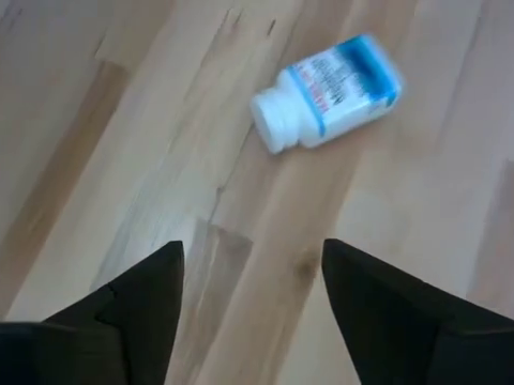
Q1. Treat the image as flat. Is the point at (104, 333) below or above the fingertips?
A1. In the image, the point at (104, 333) is below the fingertips.

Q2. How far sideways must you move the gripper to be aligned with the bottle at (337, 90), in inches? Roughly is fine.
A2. The off-center distance of the bottle at (337, 90) from the gripper centerline is 2 inches right.

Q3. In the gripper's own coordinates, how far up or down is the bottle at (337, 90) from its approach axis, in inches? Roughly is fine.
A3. The gripper's vertical error to the bottle at (337, 90), expressed in its own frame, is 2 inches up.

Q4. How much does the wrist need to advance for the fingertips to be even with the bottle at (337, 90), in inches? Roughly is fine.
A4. Moving straight along its axis, the tool tip reaches the level of the bottle at (337, 90) after 5 inches.

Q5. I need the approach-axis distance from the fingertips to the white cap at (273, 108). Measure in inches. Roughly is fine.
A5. For the fingertips to be even with the white cap at (273, 108), the arm must advance 5 inches.

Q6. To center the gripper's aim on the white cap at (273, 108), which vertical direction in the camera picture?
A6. Aiming the end effector at the white cap at (273, 108) requires, in the camera image, a move up.

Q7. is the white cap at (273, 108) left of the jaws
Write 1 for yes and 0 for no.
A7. 0

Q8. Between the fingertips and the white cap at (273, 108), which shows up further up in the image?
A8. In the image, the white cap at (273, 108) appears further up.

